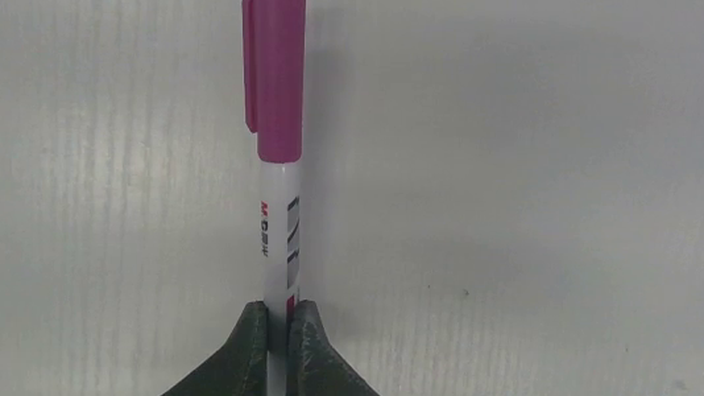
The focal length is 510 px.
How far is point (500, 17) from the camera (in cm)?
14.9
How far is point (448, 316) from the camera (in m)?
0.164
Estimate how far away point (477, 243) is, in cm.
16.0
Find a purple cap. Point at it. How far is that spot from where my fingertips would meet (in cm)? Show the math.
Where the fingertips would meet: at (284, 312), depth ≈ 14.8 cm
Purple cap: at (274, 4), depth ≈ 10.8 cm
Forward = object depth − fingertip depth = 10.8 − 14.8 = -4.0 cm
Right of the fingertips ≈ 0.0 cm
Down from the fingertips ≈ -7.2 cm
Total distance = √(forward² + right² + down²) = √((-4.0)² + 0.0² + (-7.2)²) = 8.2 cm
